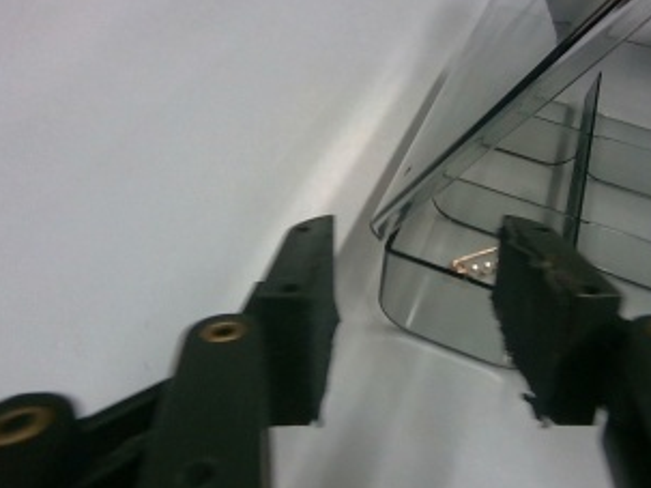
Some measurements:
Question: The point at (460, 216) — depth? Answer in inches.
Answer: The camera is 8.1 in from the point at (460, 216).

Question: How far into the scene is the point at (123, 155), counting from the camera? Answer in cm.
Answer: Close to 23.4 cm.

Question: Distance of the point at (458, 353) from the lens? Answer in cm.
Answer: Estimated at 16.7 cm.

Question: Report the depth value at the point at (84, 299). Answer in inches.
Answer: About 7.3 in from the camera.

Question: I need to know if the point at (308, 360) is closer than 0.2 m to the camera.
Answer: Yes.

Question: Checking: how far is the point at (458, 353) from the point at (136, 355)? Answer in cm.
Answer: Roughly 11.4 cm.

